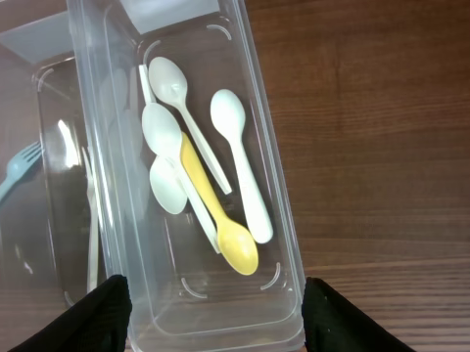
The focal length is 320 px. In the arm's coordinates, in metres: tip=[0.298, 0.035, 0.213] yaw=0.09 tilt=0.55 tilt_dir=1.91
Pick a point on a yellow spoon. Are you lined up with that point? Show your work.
Yellow spoon: pixel (236, 243)
Going straight down, the gripper lands at: (250, 234)
Gap right in the picture ≈ -0.013 m
Gap up in the picture ≈ -0.009 m
Picture right, in the arm's axes = (cos(yaw), sin(yaw)) = (cos(0.09), sin(0.09)) = (0.996, 0.090)
Picture up, in the arm's axes = (-sin(yaw), cos(yaw)) = (-0.090, 0.996)
Move = gap right × picture right + gap up × picture up = -0.013 × (0.996, 0.090) + (-0.009) × (-0.090, 0.996) = (-0.012, -0.010) m
Goal = tip + move = (0.298, 0.035) + (-0.012, -0.010) = (0.286, 0.025) m
Length of the move = √((-0.012)² + (-0.010)²) = 0.016 m
Lined up (within 0.02 m)? 0.016 < 0.02, so yes
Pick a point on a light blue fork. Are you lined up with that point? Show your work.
Light blue fork: pixel (23, 160)
Going straight down, the gripper lands at: (250, 234)
Gap right in the picture ≈ -0.263 m
Gap up in the picture ≈ 0.079 m
Picture right, in the arm's axes = (cos(yaw), sin(yaw)) = (cos(0.09), sin(0.09)) = (0.996, 0.090)
Picture up, in the arm's axes = (-sin(yaw), cos(yaw)) = (-0.090, 0.996)
Move = gap right × picture right + gap up × picture up = -0.263 × (0.996, 0.090) + 0.079 × (-0.090, 0.996) = (-0.269, 0.055) m
Goal = tip + move = (0.298, 0.035) + (-0.269, 0.055) = (0.029, 0.090) m
Length of the move = √((-0.269)² + 0.055²) = 0.275 m
Lined up (within 0.02 m)? 0.275 ≥ 0.02, so no
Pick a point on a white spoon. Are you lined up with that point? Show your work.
White spoon: pixel (225, 108)
Going straight down, the gripper lands at: (250, 234)
Gap right in the picture ≈ -0.022 m
Gap up in the picture ≈ 0.122 m
Picture right, in the arm's axes = (cos(yaw), sin(yaw)) = (cos(0.09), sin(0.09)) = (0.996, 0.090)
Picture up, in the arm's axes = (-sin(yaw), cos(yaw)) = (-0.090, 0.996)
Move = gap right × picture right + gap up × picture up = -0.022 × (0.996, 0.090) + 0.122 × (-0.090, 0.996) = (-0.033, 0.120) m
Goal = tip + move = (0.298, 0.035) + (-0.033, 0.120) = (0.265, 0.155) m
Length of the move = √((-0.033)² + 0.120²) = 0.124 m
Lined up (within 0.02 m)? 0.124 ≥ 0.02, so no
